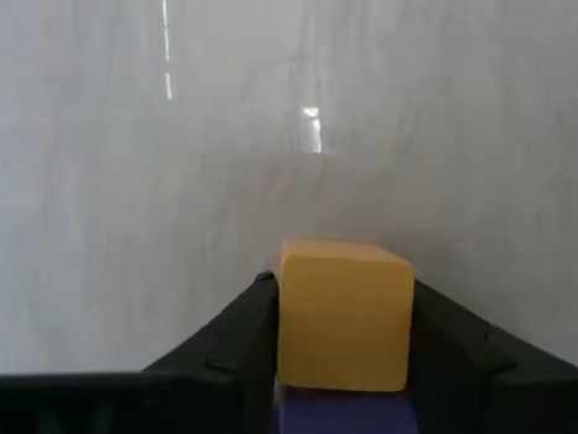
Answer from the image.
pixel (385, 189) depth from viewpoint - 5 in
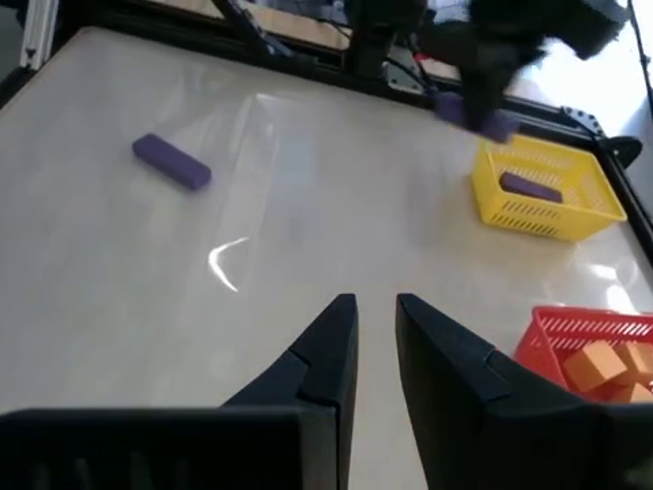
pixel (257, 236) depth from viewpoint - 16 in
